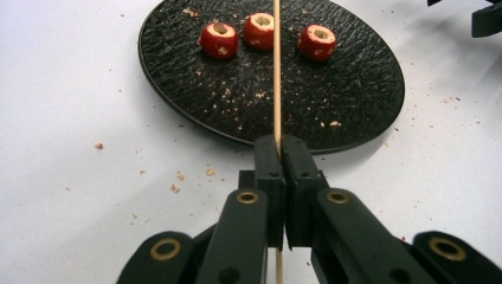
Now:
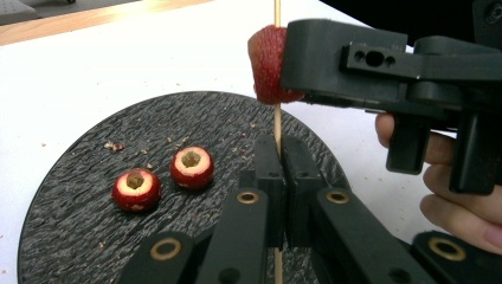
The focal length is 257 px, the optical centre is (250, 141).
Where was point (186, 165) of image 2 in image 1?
[259, 23]
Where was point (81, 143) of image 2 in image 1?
[164, 5]
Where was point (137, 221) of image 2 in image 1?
[222, 65]
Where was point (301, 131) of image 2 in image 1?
[348, 17]
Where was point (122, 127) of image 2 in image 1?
[194, 0]
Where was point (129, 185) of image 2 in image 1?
[216, 31]
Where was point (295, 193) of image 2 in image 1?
on the gripper
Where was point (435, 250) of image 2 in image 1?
on the gripper
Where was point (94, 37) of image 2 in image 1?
out of view
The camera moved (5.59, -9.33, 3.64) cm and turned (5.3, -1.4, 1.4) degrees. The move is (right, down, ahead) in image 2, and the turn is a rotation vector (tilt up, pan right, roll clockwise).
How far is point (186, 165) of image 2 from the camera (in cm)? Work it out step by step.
In image 1: (259, 23)
Lens distortion: small
With the camera's turn undone = (259, 23) rotated by (-5.3, 1.4, -1.4) degrees = (262, 50)
Parallax in y = 50 - 165 = -115 px
Pixels from centre = 50 - 141 = -91 px
Depth = (focal length * move down - pixels from centre * move ahead) / parallax = (257 * (-9.33) - (-91) * 3.64) / (-115) = (-2397.81 - (-331.24)) / (-115) = -2066.57 / (-115) = 18.0 cm
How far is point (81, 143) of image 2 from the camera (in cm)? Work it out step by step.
In image 1: (164, 5)
Lens distortion: small
With the camera's turn undone = (164, 5) rotated by (-5.3, 1.4, -1.4) degrees = (172, 37)
Parallax in y = 37 - 143 = -106 px
Pixels from centre = 37 - 141 = -104 px
Depth = (focal length * move down - pixels from centre * move ahead) / parallax = (257 * (-9.33) - (-104) * 3.64) / (-106) = (-2397.81 - (-378.56)) / (-106) = -2019.25 / (-106) = 19.0 cm
